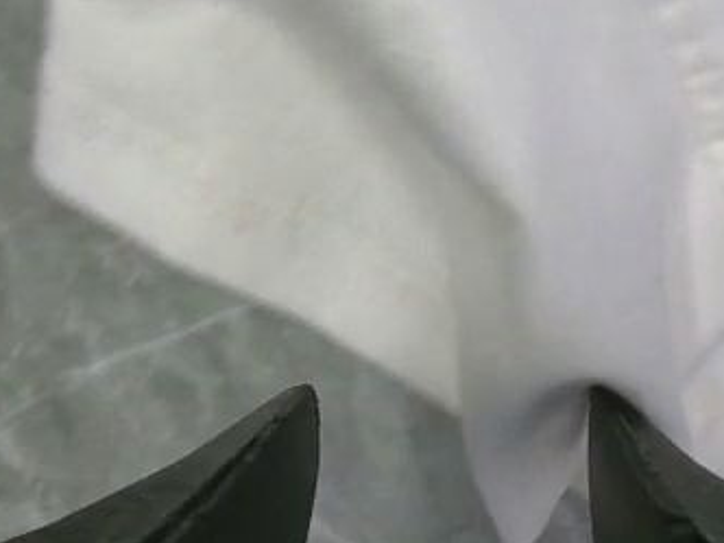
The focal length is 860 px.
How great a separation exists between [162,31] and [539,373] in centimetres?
9.3

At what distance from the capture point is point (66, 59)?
0.171m

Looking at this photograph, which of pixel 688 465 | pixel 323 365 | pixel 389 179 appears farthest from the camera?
pixel 323 365

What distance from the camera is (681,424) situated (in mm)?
167

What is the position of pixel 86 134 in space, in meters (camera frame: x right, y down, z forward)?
(-0.053, -0.027, 0.177)

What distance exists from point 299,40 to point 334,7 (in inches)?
0.60

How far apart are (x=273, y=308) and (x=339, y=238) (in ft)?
0.076

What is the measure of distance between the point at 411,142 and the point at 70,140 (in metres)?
0.068

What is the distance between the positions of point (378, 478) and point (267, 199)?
0.070 m

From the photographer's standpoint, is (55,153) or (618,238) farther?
(55,153)

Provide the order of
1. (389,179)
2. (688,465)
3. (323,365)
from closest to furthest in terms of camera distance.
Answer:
(688,465)
(389,179)
(323,365)

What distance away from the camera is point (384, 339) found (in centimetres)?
18.2

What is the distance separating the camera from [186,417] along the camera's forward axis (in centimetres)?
19.8

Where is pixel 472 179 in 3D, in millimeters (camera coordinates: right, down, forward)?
(20, -16, 153)

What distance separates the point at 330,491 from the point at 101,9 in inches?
4.41

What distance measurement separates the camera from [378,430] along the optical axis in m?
0.194

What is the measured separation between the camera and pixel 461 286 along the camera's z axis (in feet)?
0.560

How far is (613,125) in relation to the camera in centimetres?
15.1

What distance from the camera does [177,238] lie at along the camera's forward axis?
0.182m

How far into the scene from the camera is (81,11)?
0.547 feet

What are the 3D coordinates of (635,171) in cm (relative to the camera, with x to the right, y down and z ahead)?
(5.0, -1.8, 15.3)

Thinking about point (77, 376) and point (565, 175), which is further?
point (77, 376)

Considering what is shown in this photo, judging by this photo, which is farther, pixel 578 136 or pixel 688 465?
pixel 578 136
